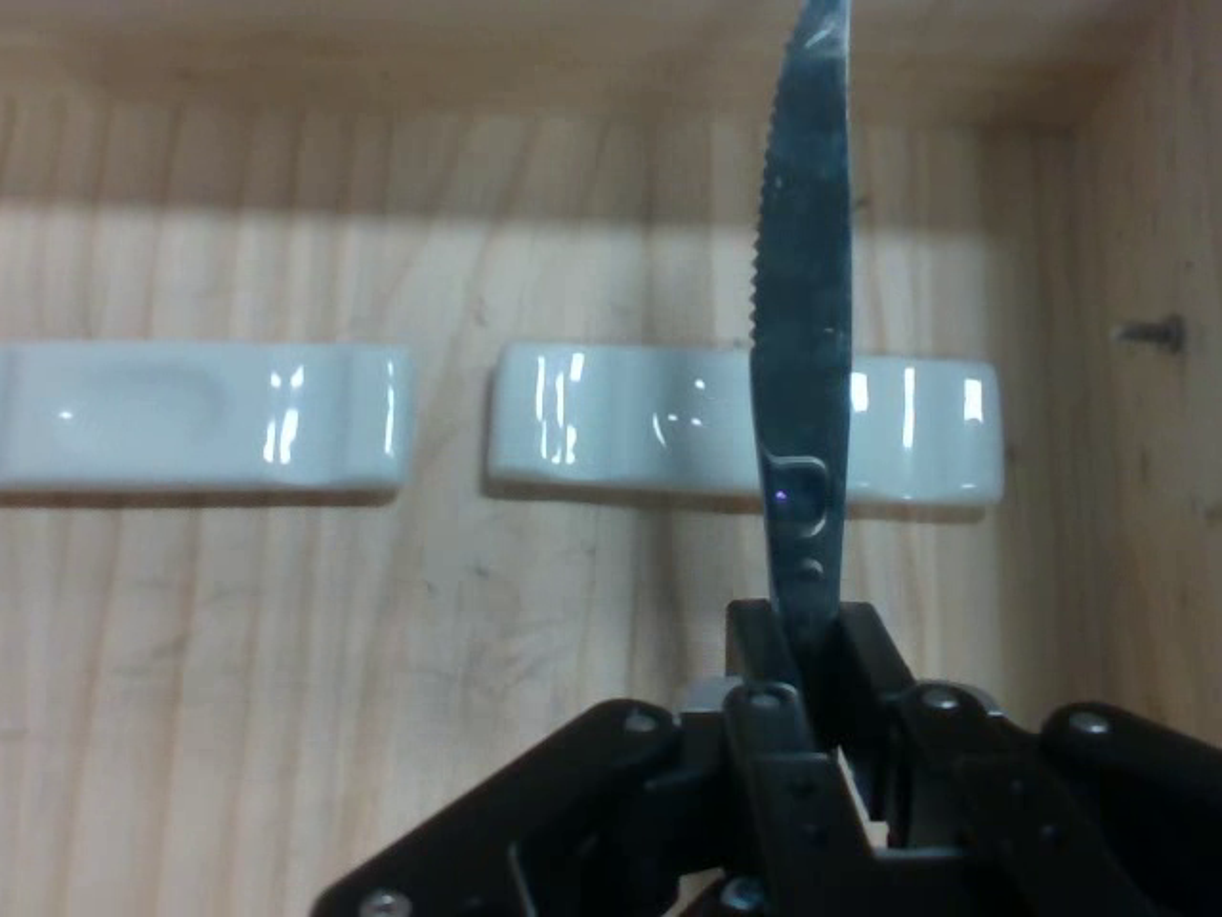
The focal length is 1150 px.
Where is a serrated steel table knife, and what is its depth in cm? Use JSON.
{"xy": [808, 323], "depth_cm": 16.9}
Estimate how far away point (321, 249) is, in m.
0.284
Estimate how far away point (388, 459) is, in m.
0.262
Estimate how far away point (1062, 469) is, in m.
0.272
